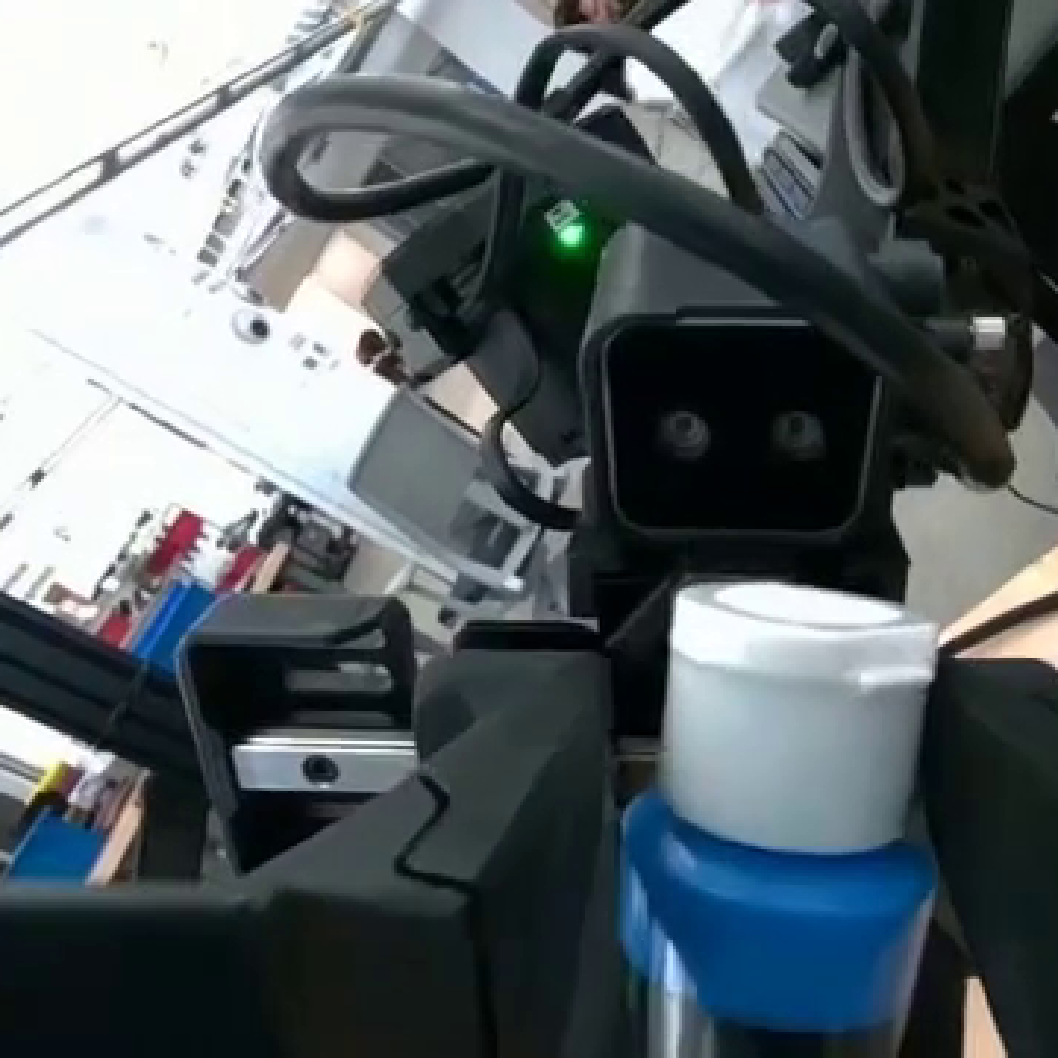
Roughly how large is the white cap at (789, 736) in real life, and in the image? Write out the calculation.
True span ≈ 2.7 cm
Edges: (773, 846), (811, 588)
Span in the image = sqrt((811 - 773)^2 + (846 - 588)^2) = 261 px
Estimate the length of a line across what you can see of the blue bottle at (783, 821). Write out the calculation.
True span ≈ 2.8 cm
Edges: (624, 821), (900, 821)
Span in the image = 900 - 624 = 276 px
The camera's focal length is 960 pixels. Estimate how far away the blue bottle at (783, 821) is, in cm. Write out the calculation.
Depth = focal length * true span / span in the image = 960 * 2.8 / 276 = 9.7 cm
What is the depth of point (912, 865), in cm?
9.5
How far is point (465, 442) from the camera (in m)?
3.307
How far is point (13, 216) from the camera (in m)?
3.570
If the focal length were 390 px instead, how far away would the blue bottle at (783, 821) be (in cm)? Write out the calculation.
Depth = focal length * true span / span in the image = 390 * 2.8 / 276 = 4.0 cm
